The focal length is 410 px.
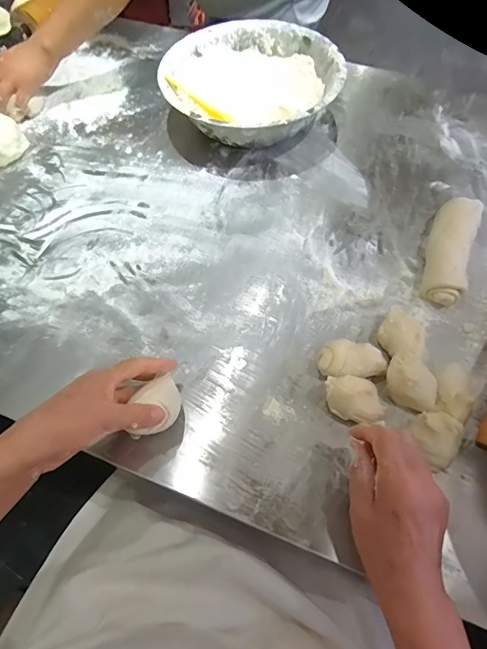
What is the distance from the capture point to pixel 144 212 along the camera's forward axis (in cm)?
61.7

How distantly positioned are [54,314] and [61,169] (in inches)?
10.68

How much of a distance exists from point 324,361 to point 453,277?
0.650 ft

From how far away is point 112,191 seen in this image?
2.084 feet

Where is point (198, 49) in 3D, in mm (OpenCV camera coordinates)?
(-76, -463, 697)

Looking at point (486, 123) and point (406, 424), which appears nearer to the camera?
point (406, 424)

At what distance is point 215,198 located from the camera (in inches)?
24.52

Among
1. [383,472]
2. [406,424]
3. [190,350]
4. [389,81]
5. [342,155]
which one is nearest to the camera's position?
[383,472]

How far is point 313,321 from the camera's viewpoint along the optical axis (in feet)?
1.706

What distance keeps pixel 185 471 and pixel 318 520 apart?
0.473 feet

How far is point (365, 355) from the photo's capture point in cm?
46.3

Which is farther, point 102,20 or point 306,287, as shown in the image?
point 102,20

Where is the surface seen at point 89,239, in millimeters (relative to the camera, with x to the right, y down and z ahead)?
(-221, -122, 593)

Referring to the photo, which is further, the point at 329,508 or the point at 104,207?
the point at 104,207

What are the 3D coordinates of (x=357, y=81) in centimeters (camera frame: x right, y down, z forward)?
(20.5, -43.9, 74.9)

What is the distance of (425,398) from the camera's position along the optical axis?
1.463 ft

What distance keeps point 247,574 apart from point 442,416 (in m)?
0.272

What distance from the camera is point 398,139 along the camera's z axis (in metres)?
0.678

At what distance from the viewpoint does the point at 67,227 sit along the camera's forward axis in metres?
0.608

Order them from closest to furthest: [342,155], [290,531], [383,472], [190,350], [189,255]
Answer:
[383,472] < [290,531] < [190,350] < [189,255] < [342,155]

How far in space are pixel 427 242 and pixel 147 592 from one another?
0.549 meters

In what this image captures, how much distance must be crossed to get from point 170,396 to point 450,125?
638mm

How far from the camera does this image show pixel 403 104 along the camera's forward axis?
0.714 m
